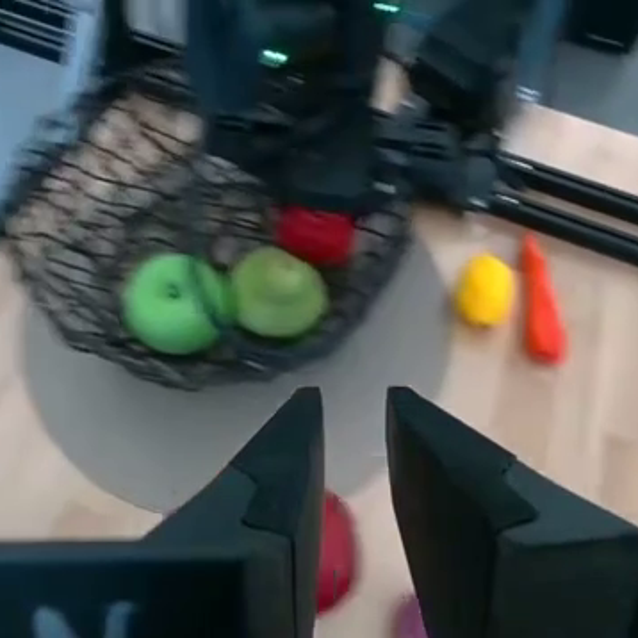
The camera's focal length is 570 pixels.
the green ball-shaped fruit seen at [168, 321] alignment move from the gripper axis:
11.3 centimeters left and 9.5 centimeters down.
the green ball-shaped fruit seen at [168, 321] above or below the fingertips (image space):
Above.
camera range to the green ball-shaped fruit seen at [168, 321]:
42.4 centimeters.
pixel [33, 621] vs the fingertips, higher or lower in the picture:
Lower.
